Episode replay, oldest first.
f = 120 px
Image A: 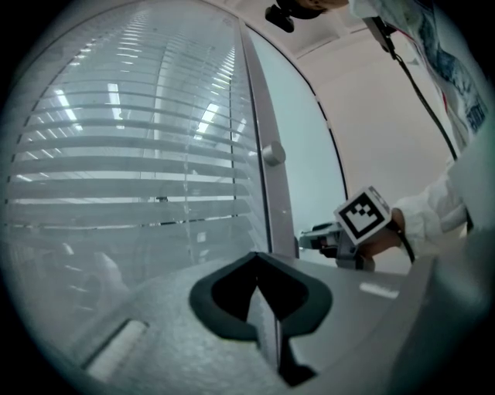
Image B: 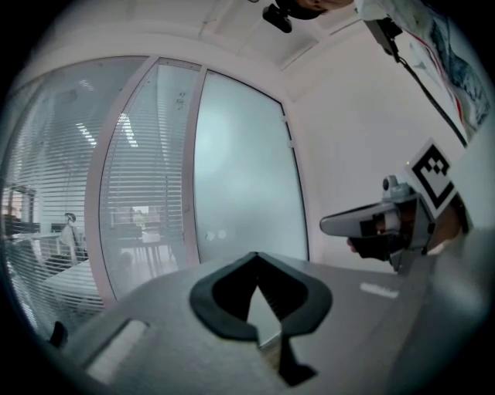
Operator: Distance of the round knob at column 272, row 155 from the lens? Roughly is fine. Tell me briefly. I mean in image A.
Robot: It's about 139 mm away.
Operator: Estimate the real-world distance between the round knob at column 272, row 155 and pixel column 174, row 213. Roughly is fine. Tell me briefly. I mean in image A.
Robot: The distance is about 129 mm.
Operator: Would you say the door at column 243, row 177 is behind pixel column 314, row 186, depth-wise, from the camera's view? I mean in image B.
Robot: No.
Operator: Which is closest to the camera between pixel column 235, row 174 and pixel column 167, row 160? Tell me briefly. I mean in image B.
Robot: Pretty sure it's pixel column 167, row 160.
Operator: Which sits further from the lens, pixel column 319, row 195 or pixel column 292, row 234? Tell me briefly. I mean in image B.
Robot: Pixel column 319, row 195 is further away.
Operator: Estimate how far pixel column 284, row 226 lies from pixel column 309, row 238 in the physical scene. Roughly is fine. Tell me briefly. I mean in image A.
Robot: Straight line: 94 mm.
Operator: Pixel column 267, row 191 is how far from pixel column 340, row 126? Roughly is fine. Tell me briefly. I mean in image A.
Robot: I get 1308 mm.
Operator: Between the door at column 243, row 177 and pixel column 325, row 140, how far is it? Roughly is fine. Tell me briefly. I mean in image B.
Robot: Approximately 965 mm.
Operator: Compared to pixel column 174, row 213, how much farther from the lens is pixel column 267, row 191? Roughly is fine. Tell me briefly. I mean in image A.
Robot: 36 mm.
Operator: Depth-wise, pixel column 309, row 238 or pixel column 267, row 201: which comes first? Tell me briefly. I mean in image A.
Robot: It looks like pixel column 267, row 201 is nearer.
